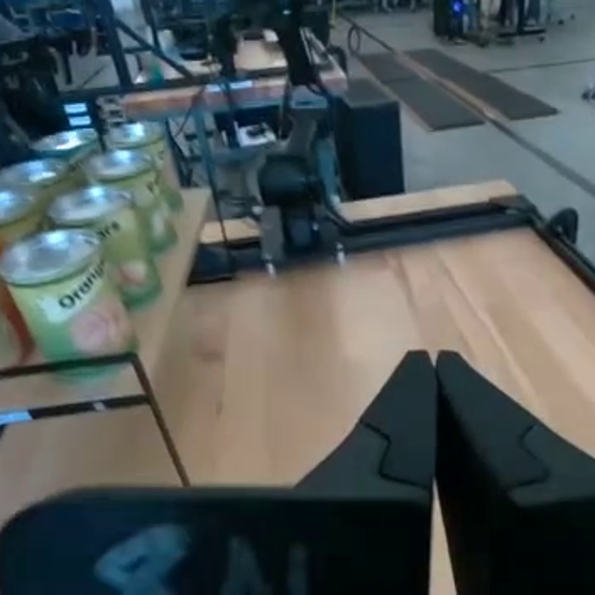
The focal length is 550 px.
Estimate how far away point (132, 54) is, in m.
2.085
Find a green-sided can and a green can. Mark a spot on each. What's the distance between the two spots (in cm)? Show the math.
Green-sided can: at (141, 137), depth ≈ 60.3 cm
Green can: at (54, 271), depth ≈ 36.9 cm
Gap in the image plane ≈ 16.1 cm
Depth gap = 60.3 - 36.9 = 23.4 cm
Distance = √(gap in the image plane² + depth gap²) = √(16.1² + 23.4²) = 28.4 cm
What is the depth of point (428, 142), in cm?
374.9
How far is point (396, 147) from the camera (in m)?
2.751
